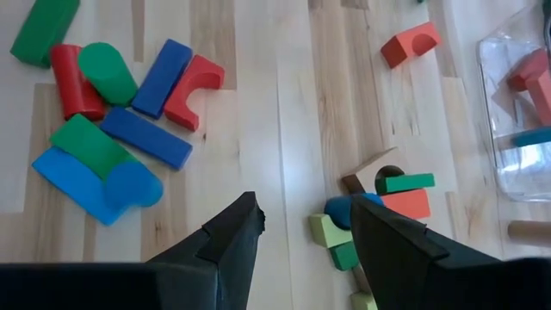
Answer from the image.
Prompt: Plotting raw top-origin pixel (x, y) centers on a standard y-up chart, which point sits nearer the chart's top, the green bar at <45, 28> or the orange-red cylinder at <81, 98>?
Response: the orange-red cylinder

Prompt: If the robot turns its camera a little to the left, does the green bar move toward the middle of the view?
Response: yes

